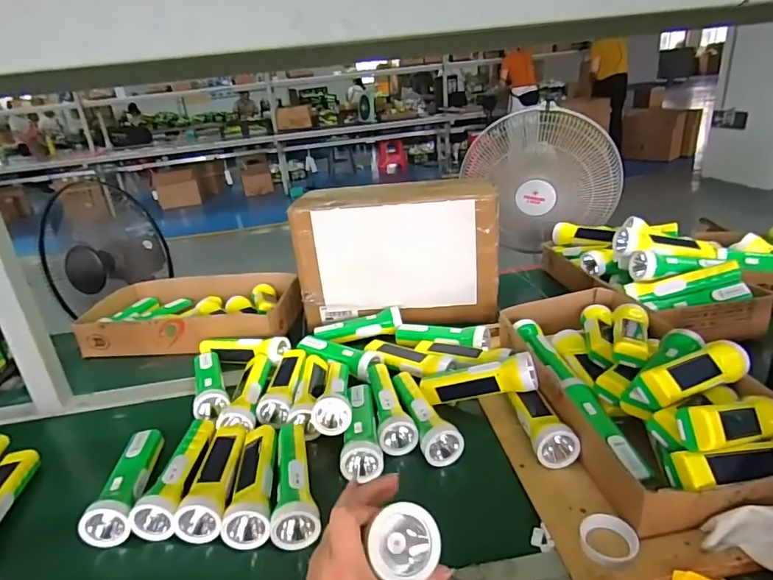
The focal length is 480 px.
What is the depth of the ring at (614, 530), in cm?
48.2
